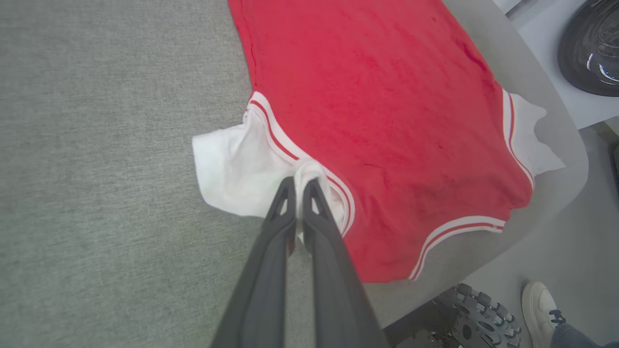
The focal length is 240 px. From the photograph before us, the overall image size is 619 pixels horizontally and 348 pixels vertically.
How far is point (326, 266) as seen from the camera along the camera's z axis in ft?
0.215

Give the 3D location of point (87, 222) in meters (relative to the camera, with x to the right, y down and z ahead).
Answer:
(-0.125, 0.032, 0.128)

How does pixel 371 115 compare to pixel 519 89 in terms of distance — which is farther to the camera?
pixel 519 89

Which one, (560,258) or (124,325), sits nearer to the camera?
(124,325)

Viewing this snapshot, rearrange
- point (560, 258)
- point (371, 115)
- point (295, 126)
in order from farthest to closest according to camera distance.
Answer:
point (560, 258)
point (371, 115)
point (295, 126)

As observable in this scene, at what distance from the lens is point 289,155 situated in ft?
0.562

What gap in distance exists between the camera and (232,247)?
153 millimetres

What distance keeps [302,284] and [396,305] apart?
0.084 meters

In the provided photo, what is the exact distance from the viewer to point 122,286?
12.7 cm

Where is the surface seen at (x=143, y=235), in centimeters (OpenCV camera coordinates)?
(-9.8, 4.1, 13.6)

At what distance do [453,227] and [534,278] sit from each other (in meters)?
1.239

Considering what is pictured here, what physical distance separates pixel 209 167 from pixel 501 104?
0.357m

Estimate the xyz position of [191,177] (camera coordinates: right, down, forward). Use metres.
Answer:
(-0.077, 0.008, 0.153)

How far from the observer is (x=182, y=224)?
0.145m

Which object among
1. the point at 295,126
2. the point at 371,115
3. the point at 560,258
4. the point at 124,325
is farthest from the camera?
the point at 560,258

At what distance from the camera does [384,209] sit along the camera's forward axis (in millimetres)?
189

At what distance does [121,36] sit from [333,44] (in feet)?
0.588

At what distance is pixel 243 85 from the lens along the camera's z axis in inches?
7.30

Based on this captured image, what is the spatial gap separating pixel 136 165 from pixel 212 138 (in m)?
0.049

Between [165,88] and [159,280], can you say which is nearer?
[159,280]

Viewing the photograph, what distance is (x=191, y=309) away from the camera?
13.7 cm

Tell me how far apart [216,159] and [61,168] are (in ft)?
0.287

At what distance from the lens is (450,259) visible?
0.723 ft
